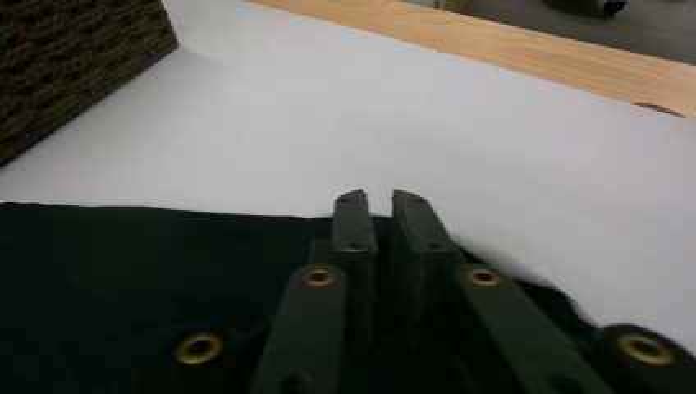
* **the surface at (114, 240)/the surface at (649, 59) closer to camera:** surface at (114, 240)
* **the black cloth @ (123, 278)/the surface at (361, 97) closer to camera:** black cloth @ (123, 278)
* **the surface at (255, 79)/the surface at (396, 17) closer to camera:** surface at (255, 79)
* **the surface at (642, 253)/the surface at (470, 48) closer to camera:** surface at (642, 253)
